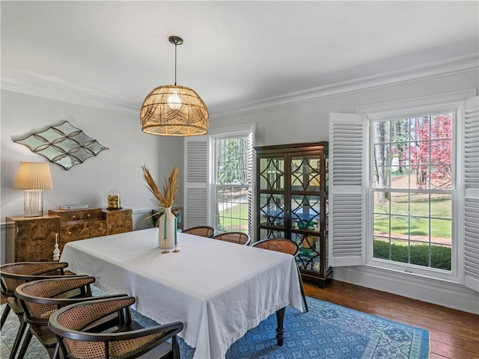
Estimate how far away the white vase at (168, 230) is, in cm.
240.2
